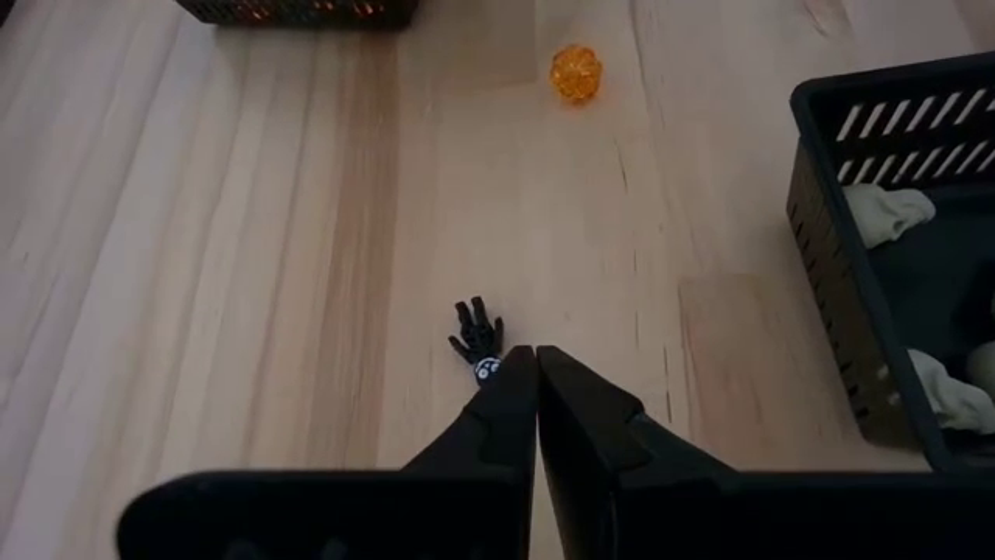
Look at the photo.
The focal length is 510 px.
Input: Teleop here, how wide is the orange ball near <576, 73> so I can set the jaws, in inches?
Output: 0.9 inches.
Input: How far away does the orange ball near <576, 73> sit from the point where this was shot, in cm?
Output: 21.8 centimetres.
